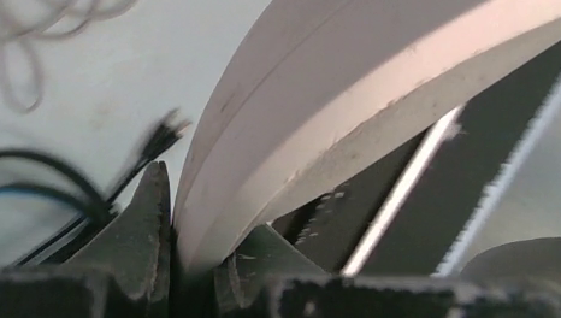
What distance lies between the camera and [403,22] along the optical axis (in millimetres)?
67

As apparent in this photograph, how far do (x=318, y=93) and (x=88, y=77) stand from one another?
1.189ft

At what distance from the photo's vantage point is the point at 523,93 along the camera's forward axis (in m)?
0.454

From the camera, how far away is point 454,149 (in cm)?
45.4

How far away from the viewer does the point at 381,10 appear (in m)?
0.070

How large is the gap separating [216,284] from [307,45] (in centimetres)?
3.7

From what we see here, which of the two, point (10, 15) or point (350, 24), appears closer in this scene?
point (350, 24)

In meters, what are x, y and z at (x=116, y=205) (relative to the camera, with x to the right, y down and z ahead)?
(-0.136, 0.038, 0.417)

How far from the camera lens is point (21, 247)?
1.347ft

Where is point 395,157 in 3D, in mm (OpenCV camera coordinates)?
(93, -3, 449)

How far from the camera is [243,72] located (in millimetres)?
90

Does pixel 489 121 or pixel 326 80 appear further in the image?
pixel 489 121

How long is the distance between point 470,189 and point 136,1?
0.316 m

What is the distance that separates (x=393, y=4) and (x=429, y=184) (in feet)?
1.326

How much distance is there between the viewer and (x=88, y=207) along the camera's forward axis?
40.9 centimetres

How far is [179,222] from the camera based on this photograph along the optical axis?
93mm

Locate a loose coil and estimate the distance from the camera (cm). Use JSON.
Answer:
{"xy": [5, 36], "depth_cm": 37.4}

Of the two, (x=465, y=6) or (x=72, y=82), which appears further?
(x=72, y=82)
